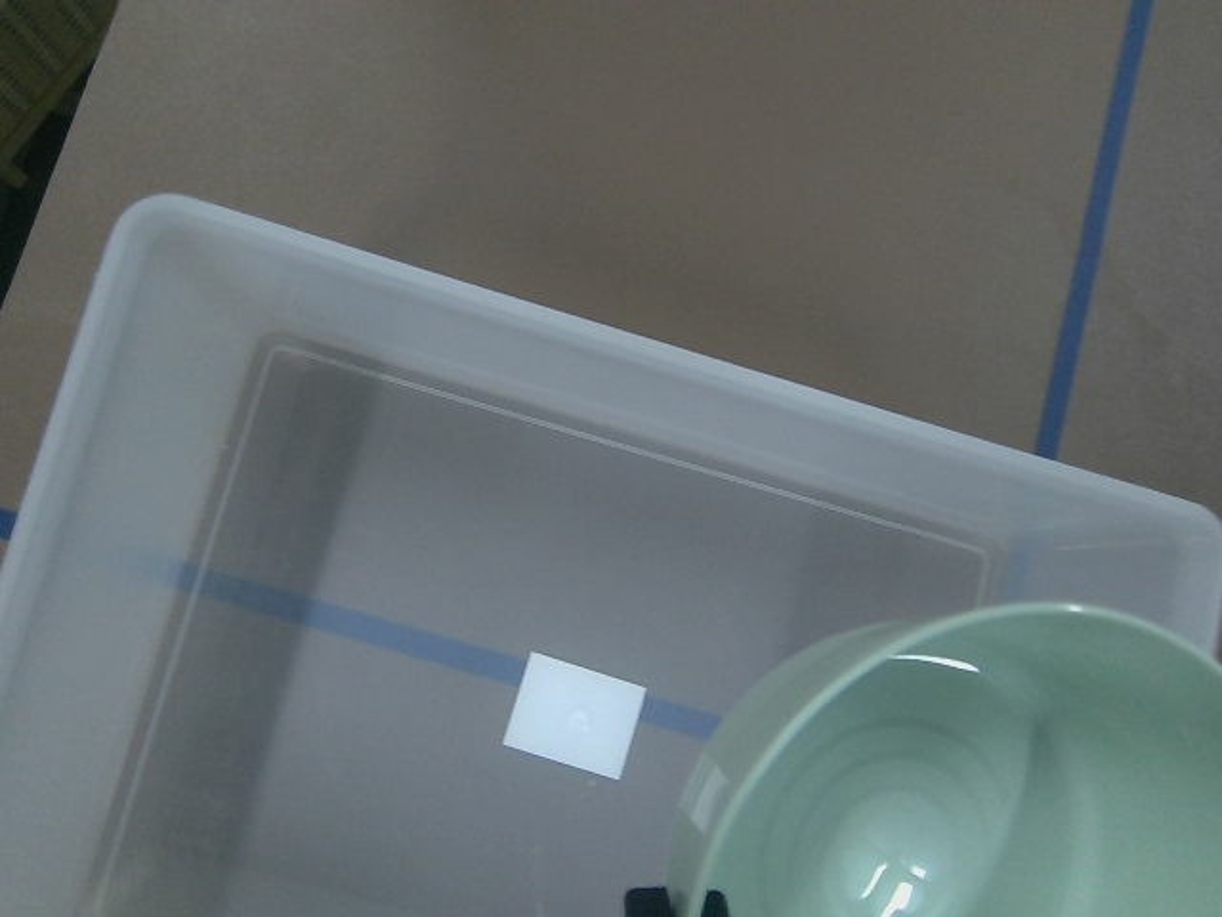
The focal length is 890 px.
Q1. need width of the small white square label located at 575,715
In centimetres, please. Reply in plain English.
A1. About 4.5 cm.

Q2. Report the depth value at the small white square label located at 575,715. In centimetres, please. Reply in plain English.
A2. The depth is 33.1 cm.

